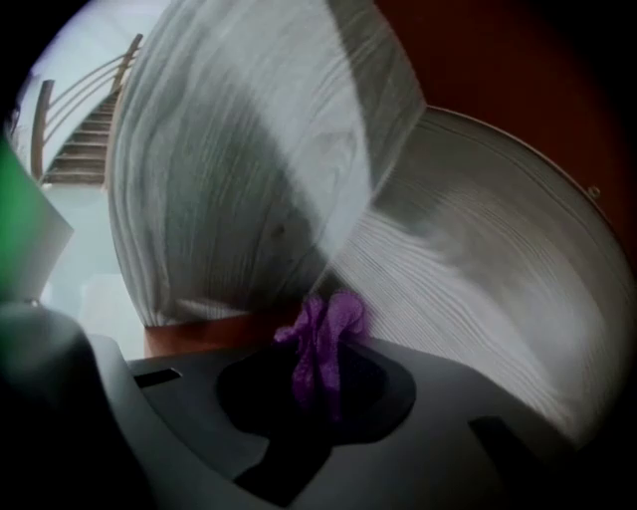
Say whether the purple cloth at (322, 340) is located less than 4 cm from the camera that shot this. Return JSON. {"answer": false}
